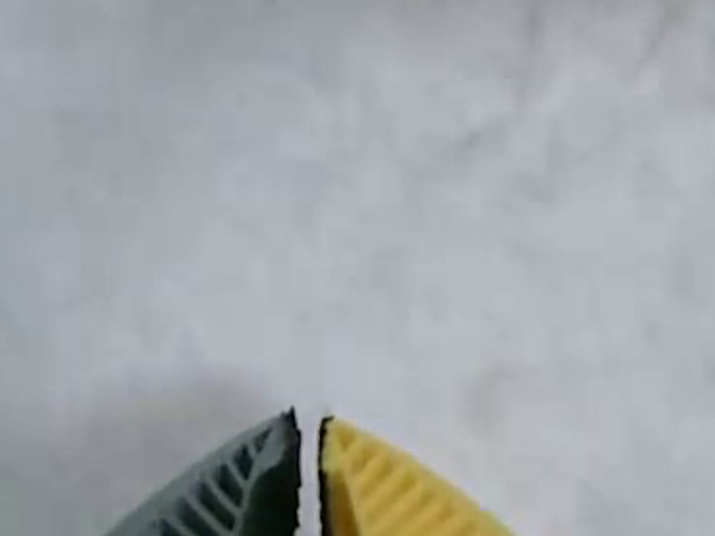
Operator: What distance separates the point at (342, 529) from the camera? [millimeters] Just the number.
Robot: 115
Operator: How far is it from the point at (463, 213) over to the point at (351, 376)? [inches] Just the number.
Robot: 1.4
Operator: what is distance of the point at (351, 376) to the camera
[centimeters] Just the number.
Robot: 15.0
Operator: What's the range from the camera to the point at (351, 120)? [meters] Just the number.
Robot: 0.159
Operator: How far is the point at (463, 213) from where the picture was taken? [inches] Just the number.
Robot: 6.1
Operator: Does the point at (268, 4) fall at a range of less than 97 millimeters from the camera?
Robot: Nope.
